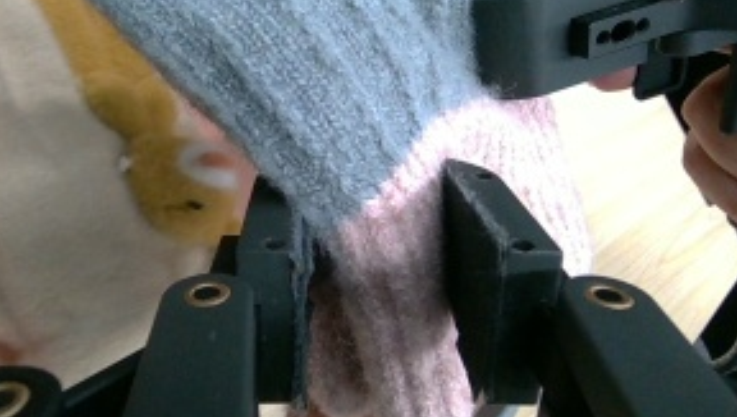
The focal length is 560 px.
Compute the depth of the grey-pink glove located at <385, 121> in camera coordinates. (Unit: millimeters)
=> The depth is 91 millimeters.
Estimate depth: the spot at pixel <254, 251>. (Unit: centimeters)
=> It's about 7 centimeters away.
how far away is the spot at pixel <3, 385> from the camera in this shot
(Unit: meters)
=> The spot at pixel <3, 385> sits about 0.05 meters away.
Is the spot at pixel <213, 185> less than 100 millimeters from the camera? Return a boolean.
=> false
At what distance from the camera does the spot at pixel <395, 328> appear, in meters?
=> 0.09 meters from the camera.
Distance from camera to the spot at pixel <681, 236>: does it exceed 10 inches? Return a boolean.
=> true
